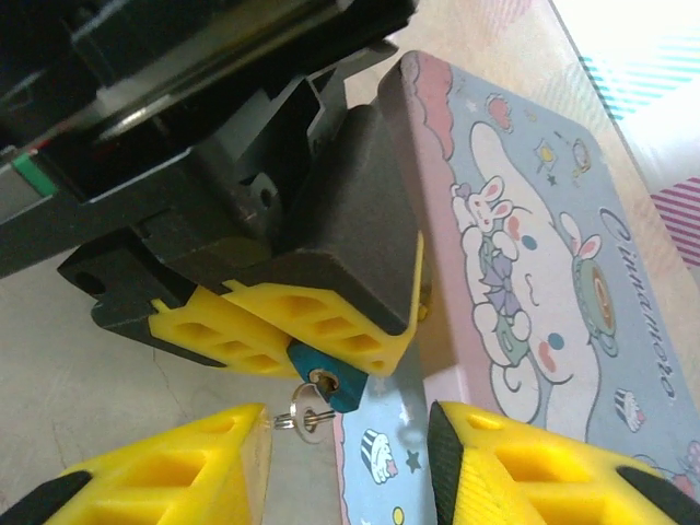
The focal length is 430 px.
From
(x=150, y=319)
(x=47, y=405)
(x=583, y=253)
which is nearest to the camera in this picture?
(x=150, y=319)

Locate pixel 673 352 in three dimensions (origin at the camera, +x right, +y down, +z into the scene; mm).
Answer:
(134, 36, 174)

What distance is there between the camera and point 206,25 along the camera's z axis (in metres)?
0.047

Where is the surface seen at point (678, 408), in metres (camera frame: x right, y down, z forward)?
(0.126, 0.054, 0.160)

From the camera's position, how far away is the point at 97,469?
65 millimetres

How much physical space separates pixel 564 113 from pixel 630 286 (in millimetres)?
278

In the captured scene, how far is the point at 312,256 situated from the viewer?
0.220ft

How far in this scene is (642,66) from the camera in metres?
0.445

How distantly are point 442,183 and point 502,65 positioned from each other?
0.287 meters

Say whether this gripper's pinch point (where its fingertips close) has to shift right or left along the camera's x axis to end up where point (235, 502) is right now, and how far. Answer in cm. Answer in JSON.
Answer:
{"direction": "left", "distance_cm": 1.9}

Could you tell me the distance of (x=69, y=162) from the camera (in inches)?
2.41

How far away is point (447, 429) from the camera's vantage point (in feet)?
0.260

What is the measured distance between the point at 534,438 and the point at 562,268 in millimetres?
97

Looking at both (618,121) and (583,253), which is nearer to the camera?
(583,253)

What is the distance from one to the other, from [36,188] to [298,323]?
0.048 meters

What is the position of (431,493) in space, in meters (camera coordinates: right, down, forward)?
(0.023, 0.062, 0.114)

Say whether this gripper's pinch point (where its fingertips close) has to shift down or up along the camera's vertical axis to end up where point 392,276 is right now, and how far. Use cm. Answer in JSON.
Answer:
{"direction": "up", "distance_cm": 3.3}

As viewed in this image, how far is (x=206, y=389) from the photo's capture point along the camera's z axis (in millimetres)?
148

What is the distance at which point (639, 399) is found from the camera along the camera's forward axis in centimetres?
14.8

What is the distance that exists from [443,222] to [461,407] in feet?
0.193

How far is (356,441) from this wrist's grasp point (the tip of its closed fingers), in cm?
6.1

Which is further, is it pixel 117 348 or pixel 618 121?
pixel 618 121

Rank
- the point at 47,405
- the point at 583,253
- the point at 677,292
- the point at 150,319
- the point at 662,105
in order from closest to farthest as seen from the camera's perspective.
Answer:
the point at 150,319, the point at 47,405, the point at 583,253, the point at 677,292, the point at 662,105

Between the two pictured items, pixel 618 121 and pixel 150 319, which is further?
pixel 618 121

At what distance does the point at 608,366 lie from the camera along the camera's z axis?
5.76 inches

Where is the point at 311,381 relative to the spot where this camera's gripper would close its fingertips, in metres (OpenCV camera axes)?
(-0.010, -0.006, 0.013)

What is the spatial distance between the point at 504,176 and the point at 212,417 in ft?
0.412
